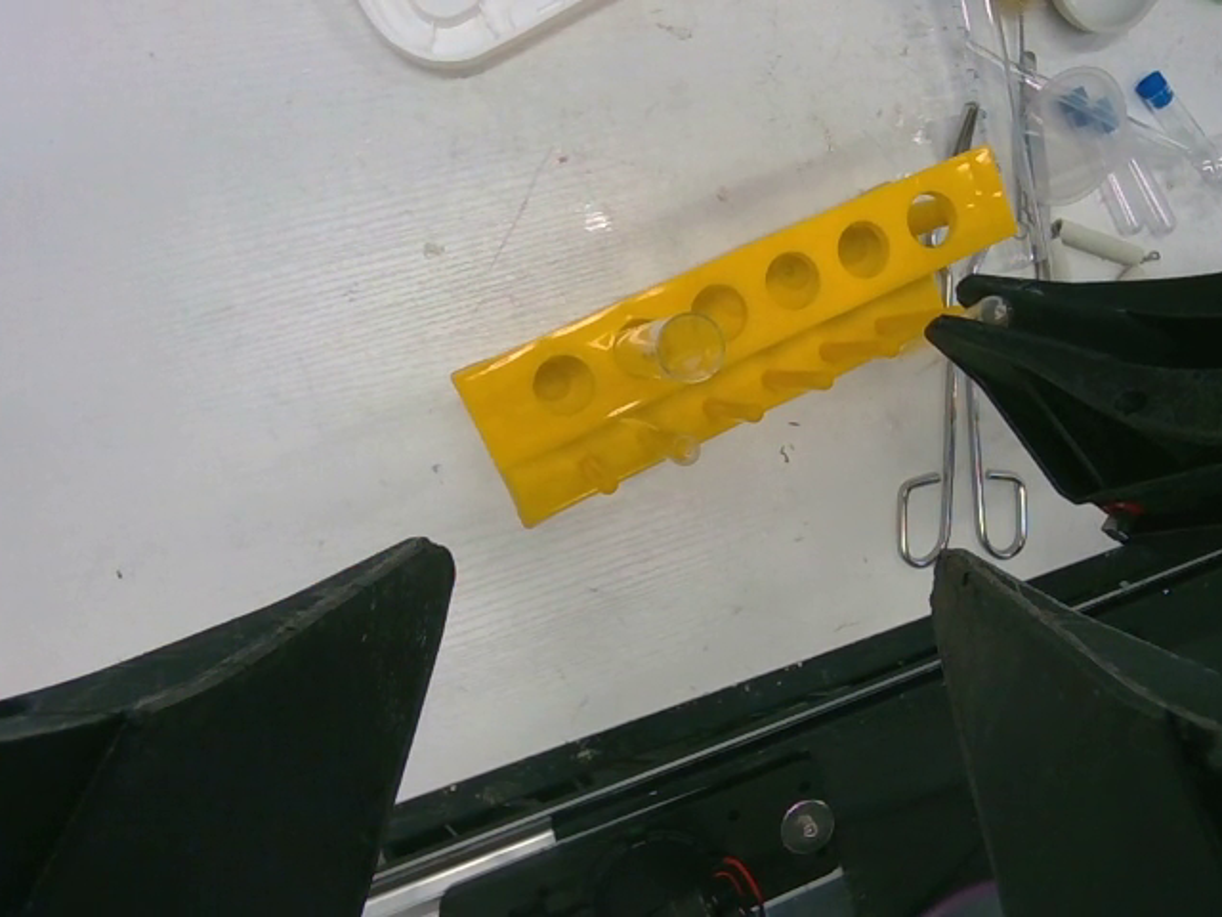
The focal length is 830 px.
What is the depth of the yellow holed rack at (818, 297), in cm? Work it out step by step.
Physical size ≈ 22.6 cm
Edges: (491, 453), (1014, 224)
Apparent size = √((1014 − 491)² + (453 − 224)²) = 571 px
Distance from the camera = focal length × physical size ÷ apparent size = 830 × 22.6 ÷ 571 = 32.9 cm
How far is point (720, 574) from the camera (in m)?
0.417
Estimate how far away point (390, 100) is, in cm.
35.6
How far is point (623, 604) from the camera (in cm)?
40.7
